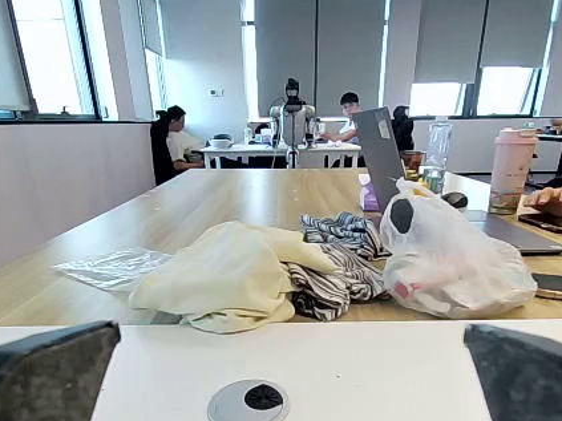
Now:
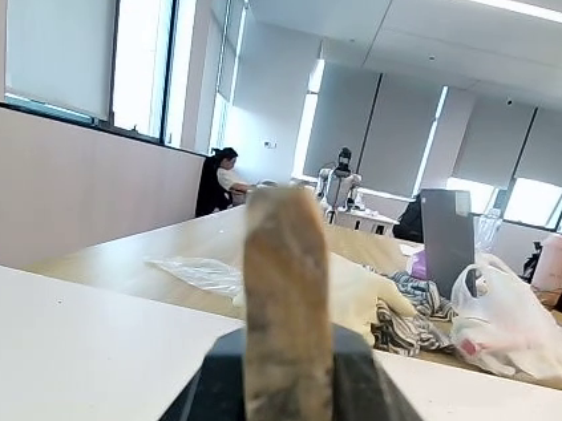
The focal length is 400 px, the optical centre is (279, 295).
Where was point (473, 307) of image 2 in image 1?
[402, 243]
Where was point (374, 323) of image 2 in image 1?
[290, 291]
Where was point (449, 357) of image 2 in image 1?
[386, 305]
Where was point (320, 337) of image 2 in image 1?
moved
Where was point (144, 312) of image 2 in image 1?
hidden
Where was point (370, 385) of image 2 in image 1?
on the gripper
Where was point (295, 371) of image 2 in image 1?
moved
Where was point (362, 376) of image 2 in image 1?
on the gripper
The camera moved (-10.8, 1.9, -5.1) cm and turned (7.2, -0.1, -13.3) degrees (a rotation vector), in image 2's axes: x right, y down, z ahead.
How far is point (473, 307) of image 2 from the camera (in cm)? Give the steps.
Match in image 1: (402, 243)
Lens distortion: small
Without the rotation = (402, 243) rotated by (-7.2, 0.1, 13.3) degrees = (405, 323)
Disparity in x = 405 − 473 = -68 px
Pixels from centre = 405 − 279 = 126 px
Depth = (focal length × move right − pixels from centre × move ahead) ÷ disparity = (400 × (-10.8) − 126 × (-5.1)) ÷ (-68) = (-4320 − (-642.6)) ÷ (-68) = -3677.4 ÷ (-68) = 54.1 cm
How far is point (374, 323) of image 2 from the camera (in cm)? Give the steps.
Match in image 1: (290, 291)
Lens distortion: small
Without the rotation = (290, 291) rotated by (-7.2, 0.1, 13.3) degrees = (286, 344)
Disparity in x = 286 − 374 = -88 px
Pixels from centre = 286 − 279 = 7 px
Depth = (focal length × move right − pixels from centre × move ahead) ÷ disparity = (400 × (-10.8) − 7 × (-5.1)) ÷ (-88) = (-4320 − (-35.7)) ÷ (-88) = -4284.3 ÷ (-88) = 48.7 cm
